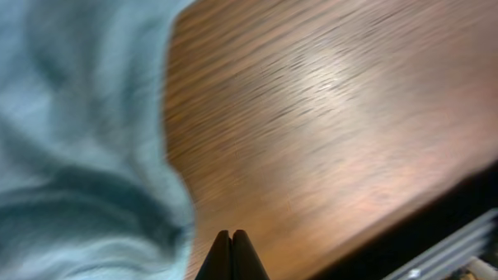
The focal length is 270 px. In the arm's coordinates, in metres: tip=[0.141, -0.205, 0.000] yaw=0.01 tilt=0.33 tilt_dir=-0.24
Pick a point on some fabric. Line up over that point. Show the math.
Fabric: pixel (82, 214)
Where the gripper would land: (220, 213)
Error right in the image ≈ -0.047 m
Error up in the image ≈ 0.015 m
Image right, in the arm's axes = (cos(yaw), sin(yaw)) = (cos(0.01), sin(0.01)) = (1.000, 0.010)
Image up, in the arm's axes = (-sin(yaw), cos(yaw)) = (-0.010, 1.000)
Move = error right × image right + error up × image up = -0.047 × (1.000, 0.010) + 0.015 × (-0.010, 1.000) = (-0.047, 0.015) m
Target = tip + move = (0.141, -0.205) + (-0.047, 0.015) = (0.094, -0.190) m
Length of the move = √((-0.047)² + 0.015²) = 0.049 m
Lined up before the move (within 0.02 m)? 0.049 ≥ 0.02, so no
